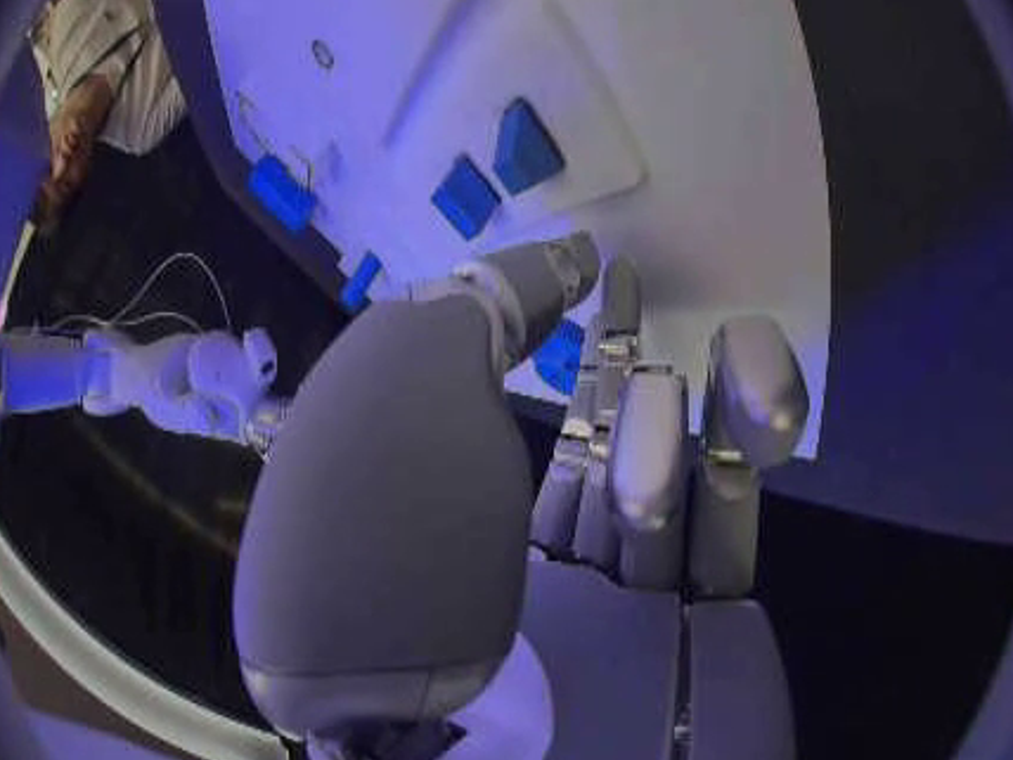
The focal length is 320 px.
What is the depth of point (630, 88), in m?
0.072
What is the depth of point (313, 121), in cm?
14.8
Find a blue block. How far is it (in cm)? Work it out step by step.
Location: (528, 157)
Opposite edges: (502, 122), (541, 182)
Size in pixels = √((541 − 502)² + (182 − 122)²) = 72 px
Actual size ≈ 1.9 cm
Distance = focal length × actual size ÷ size in pixels = 320 × 1.9 ÷ 72 = 8.4 cm
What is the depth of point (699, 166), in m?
0.078
